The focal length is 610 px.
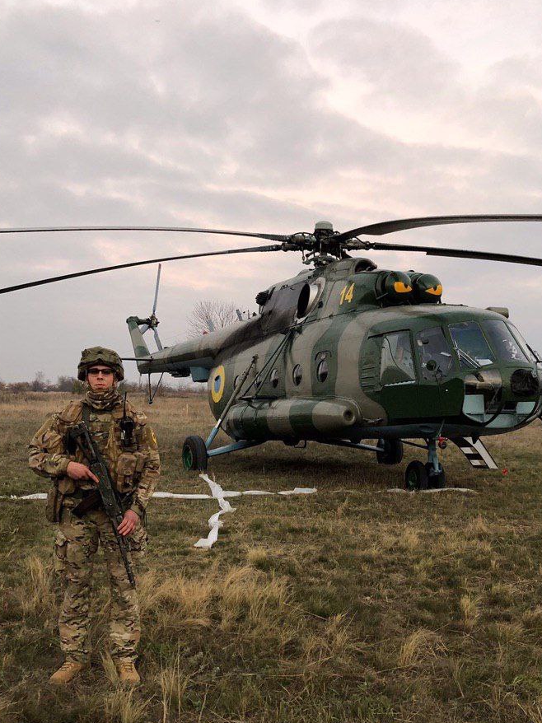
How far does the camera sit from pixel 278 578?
6.03 meters

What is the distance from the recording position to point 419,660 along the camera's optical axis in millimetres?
4221

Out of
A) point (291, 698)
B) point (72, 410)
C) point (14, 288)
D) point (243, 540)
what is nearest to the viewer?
point (291, 698)

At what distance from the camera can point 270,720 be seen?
3482 millimetres

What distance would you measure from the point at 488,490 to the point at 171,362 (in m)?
9.98

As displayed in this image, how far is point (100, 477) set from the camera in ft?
13.9

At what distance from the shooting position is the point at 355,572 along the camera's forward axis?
635cm

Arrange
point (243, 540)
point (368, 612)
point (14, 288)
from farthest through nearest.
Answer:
point (14, 288) → point (243, 540) → point (368, 612)

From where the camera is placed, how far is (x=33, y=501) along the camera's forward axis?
10237mm

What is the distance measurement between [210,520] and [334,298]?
544cm

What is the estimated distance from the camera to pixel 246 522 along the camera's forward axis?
341 inches

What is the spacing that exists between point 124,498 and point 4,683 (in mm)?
1318

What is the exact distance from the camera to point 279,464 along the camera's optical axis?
50.2 feet

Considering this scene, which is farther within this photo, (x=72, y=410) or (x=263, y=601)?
(x=263, y=601)

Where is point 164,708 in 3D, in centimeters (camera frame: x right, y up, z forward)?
(-61, -200, 354)

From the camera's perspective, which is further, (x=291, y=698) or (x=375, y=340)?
(x=375, y=340)

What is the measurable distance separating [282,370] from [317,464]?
10.2ft

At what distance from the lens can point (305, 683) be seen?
388cm

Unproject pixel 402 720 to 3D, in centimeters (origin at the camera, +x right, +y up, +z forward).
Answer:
(75, -205, 341)

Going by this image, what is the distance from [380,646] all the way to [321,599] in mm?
1049

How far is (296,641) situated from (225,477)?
864 centimetres

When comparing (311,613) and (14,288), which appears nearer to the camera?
(311,613)

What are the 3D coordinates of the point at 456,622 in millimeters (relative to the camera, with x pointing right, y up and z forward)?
(1540, -2169, 4938)
